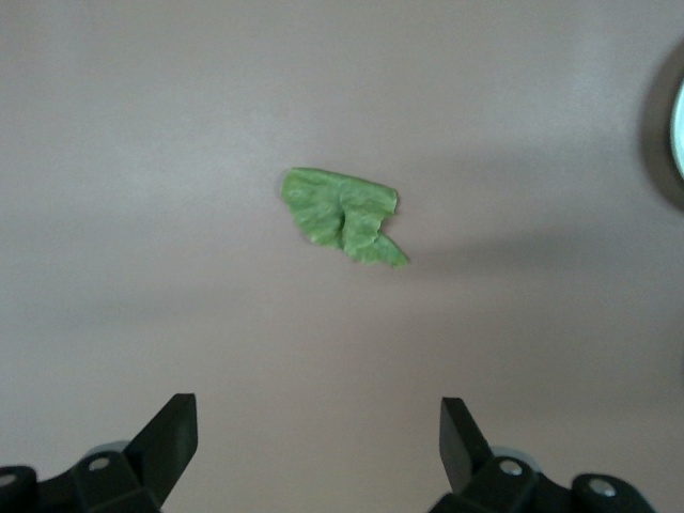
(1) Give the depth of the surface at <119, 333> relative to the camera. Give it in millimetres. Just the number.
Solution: 474
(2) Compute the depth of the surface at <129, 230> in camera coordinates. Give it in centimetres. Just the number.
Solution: 44.7
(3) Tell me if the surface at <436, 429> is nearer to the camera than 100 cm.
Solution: yes
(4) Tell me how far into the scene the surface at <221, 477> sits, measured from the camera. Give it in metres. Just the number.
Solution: 0.510
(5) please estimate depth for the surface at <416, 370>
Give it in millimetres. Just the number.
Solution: 467
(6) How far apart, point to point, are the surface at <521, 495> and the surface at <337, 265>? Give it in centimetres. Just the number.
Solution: 35.8
